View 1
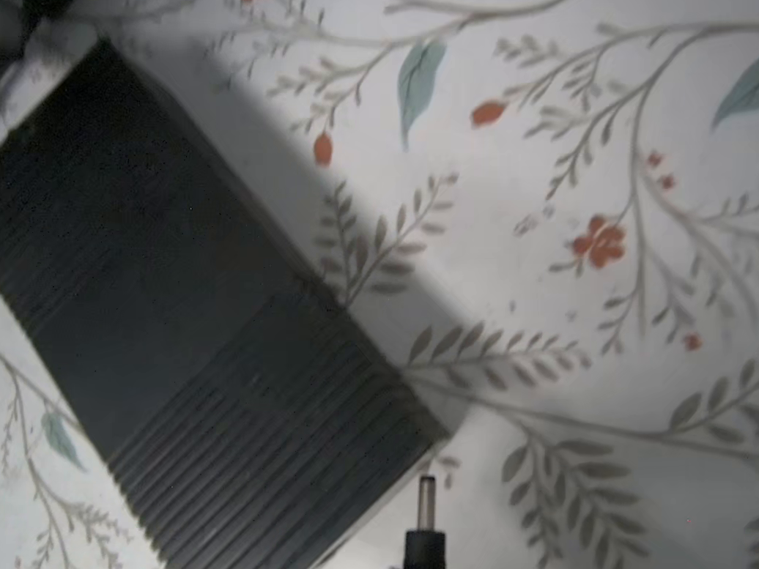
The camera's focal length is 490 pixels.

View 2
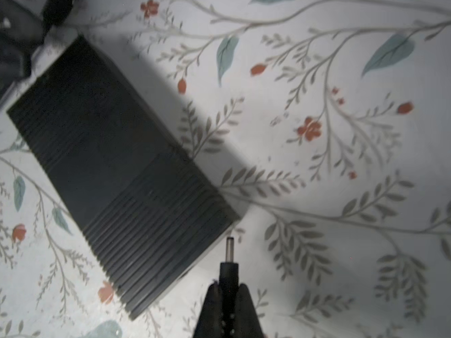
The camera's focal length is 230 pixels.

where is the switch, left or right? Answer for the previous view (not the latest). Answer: left
